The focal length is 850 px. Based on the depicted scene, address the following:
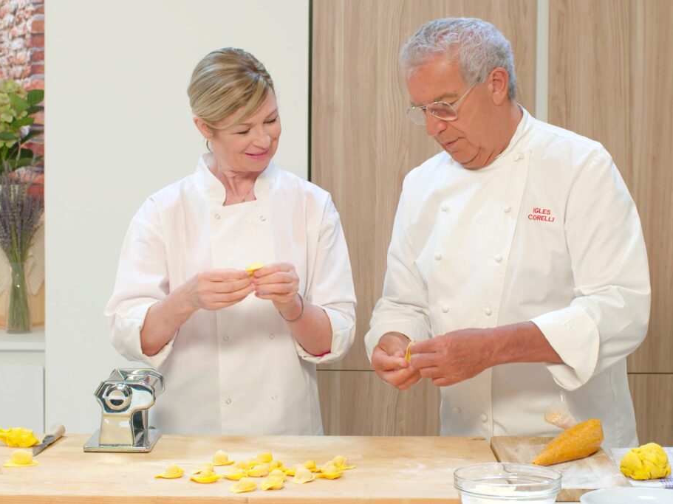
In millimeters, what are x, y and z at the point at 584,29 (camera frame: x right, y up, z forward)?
(765, 688, 2622)

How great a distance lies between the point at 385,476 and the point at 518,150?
2.68 feet

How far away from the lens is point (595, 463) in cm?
153

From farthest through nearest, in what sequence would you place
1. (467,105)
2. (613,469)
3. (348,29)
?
(348,29), (467,105), (613,469)

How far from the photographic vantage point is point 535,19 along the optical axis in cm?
264

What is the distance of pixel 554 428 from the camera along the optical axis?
1850mm

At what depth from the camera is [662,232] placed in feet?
8.68

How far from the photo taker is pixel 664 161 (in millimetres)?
2637

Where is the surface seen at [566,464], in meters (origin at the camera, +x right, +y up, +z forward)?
(0.41, -0.38, 1.53)

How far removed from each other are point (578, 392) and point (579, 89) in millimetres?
1120

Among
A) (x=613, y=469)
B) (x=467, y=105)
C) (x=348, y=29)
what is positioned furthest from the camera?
(x=348, y=29)

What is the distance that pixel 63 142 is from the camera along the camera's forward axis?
2.61 m

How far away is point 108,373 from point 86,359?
0.27 ft

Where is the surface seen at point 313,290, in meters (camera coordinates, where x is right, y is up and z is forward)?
(-0.05, -0.09, 2.00)

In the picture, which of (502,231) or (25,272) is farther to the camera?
(25,272)

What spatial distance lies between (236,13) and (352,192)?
650 millimetres

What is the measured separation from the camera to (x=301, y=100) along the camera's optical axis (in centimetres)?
262

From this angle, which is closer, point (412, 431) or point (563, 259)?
point (563, 259)

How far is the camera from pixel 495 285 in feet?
6.11

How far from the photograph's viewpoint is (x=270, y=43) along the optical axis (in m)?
2.60

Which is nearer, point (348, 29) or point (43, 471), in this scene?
point (43, 471)

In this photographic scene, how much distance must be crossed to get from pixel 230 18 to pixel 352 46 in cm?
38

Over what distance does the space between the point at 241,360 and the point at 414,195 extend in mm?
567
